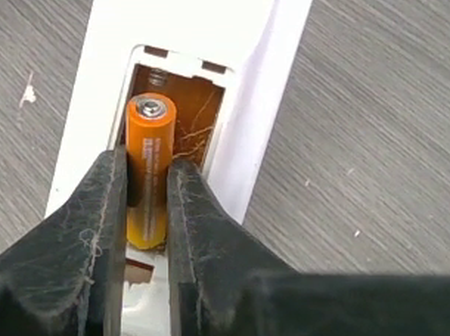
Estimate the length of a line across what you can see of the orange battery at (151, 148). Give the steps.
Physical span ≈ 3.7 cm
Opposite edges: (151, 93), (151, 248)
Span in pixels = 248 − 93 = 155 px
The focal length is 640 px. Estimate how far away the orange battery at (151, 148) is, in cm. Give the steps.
Depth = focal length × physical span / span in pixels = 640 × 3.7 / 155 = 15.3 cm
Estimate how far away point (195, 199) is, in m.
0.114
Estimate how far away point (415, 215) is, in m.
0.314
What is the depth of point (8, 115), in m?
0.373
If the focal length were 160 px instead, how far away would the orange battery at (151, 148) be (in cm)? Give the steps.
Depth = focal length × physical span / span in pixels = 160 × 3.7 / 155 = 3.8 cm
